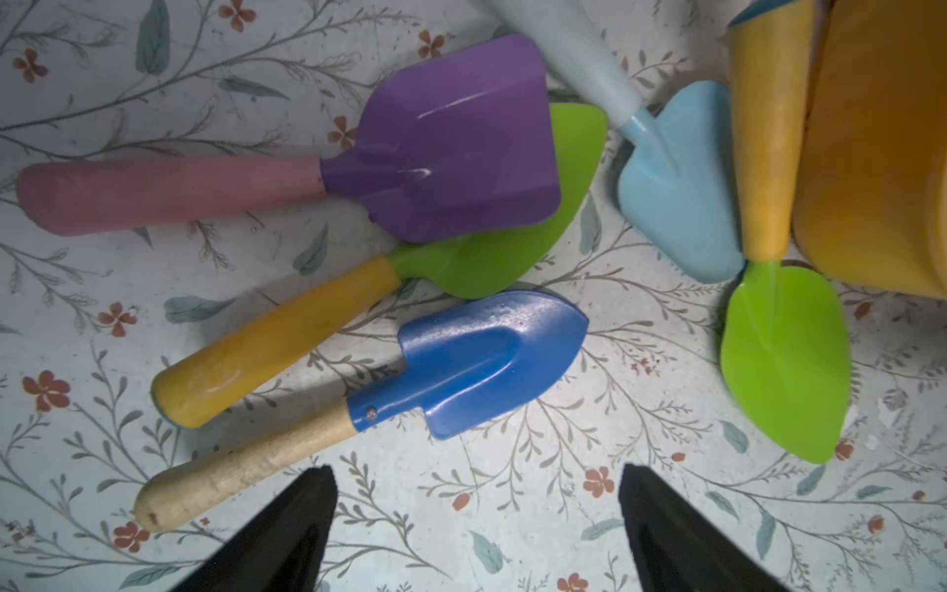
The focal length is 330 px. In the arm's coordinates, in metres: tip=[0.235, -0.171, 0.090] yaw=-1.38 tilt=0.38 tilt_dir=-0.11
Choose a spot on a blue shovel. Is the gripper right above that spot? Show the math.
Blue shovel: pixel (488, 352)
Going straight down, the gripper lands at: (455, 389)
Gap right in the picture ≈ 0.017 m
Gap up in the picture ≈ 0.017 m
Picture right, in the arm's axes = (cos(yaw), sin(yaw)) = (cos(-1.38), sin(-1.38)) = (0.190, -0.982)
Picture up, in the arm's axes = (-sin(yaw), cos(yaw)) = (0.982, 0.190)
Move = gap right × picture right + gap up × picture up = 0.017 × (0.190, -0.982) + 0.017 × (0.982, 0.190) = (0.020, -0.013) m
New position = tip + move = (0.235, -0.171) + (0.020, -0.013) = (0.255, -0.184) m
Distance to move = √(0.020² + (-0.013)²) = 0.024 m
Lined up (within 0.02 m)? 0.024 ≥ 0.02, so no
